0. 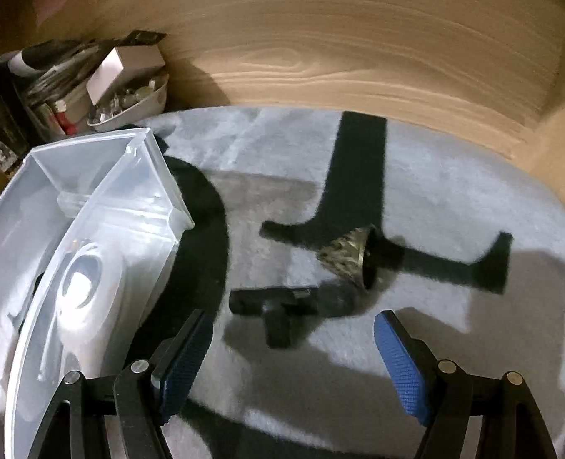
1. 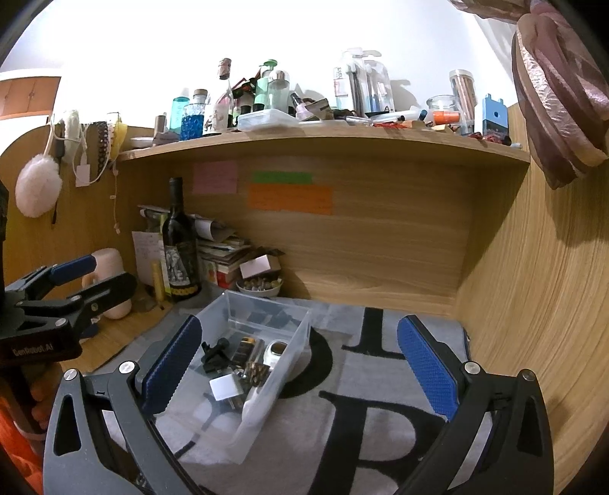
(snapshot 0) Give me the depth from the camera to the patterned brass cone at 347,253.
Maybe 11.8 centimetres.
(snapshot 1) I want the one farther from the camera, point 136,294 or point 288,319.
Point 136,294, by depth.
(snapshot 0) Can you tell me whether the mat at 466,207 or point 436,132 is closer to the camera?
The mat at 466,207 is closer to the camera.
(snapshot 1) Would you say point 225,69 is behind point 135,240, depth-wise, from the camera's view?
No
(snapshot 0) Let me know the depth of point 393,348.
Somewhere near 8.4 centimetres.
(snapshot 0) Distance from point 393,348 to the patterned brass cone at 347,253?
My estimate is 5.0 centimetres.
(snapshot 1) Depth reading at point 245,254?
It's about 54.8 centimetres away.
